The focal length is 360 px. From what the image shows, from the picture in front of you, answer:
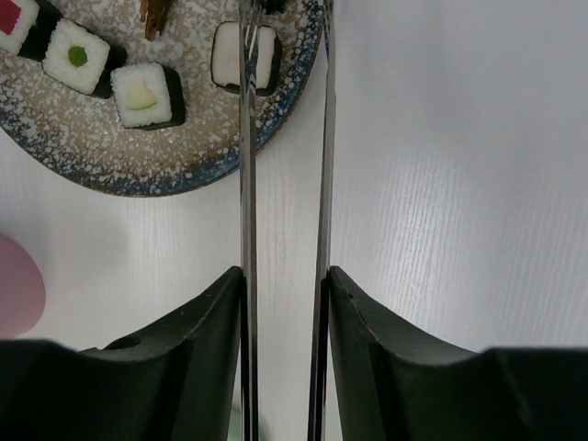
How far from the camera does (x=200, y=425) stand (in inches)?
2.99

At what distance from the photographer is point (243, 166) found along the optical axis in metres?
0.264

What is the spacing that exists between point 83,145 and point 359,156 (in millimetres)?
213

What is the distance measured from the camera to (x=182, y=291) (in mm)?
304

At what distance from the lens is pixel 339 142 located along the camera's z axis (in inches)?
10.20

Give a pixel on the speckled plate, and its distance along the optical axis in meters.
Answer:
(111, 156), 0.277 meters

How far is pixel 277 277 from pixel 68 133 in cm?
19.9

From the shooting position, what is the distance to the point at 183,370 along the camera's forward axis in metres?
0.062

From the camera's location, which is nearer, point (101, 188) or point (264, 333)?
point (101, 188)

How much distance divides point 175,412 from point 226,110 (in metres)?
0.230

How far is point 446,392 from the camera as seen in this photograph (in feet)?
0.145

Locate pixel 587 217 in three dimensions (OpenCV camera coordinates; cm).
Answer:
(20.5, -0.4, 24.9)

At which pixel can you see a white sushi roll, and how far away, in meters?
(228, 57), 0.228 meters

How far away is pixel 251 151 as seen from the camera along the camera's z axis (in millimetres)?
252

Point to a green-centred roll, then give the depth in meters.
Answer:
[78, 57], 0.243 meters

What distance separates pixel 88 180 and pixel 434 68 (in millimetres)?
264

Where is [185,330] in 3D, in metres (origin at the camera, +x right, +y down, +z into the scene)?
(-0.025, 0.024, 0.082)

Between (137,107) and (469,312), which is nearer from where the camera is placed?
(137,107)

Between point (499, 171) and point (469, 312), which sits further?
point (469, 312)

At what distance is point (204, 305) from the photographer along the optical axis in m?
0.099
